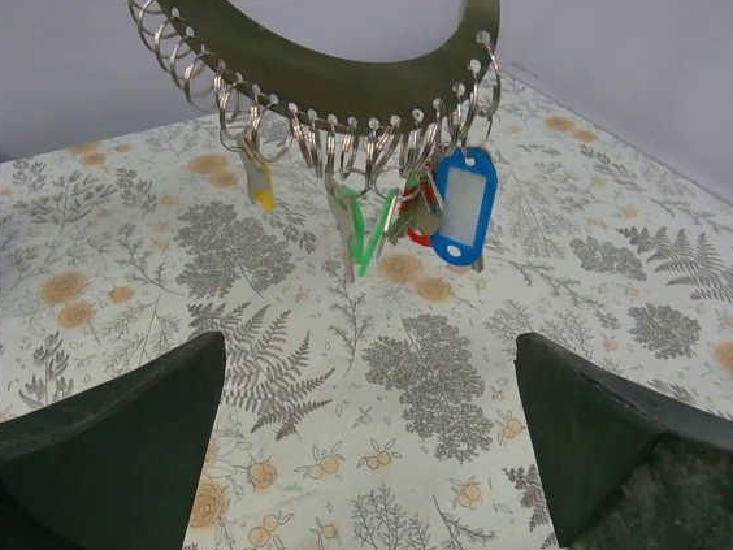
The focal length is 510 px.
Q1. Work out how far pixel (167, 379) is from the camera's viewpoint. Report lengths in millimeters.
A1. Around 108 mm

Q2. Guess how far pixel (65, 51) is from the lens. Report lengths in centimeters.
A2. Around 61 cm

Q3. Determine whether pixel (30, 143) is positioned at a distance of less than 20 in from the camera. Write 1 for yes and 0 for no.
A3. 0

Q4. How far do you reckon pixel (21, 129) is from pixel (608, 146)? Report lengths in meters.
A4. Around 0.73 m

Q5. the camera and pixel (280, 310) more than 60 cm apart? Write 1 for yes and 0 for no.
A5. 0

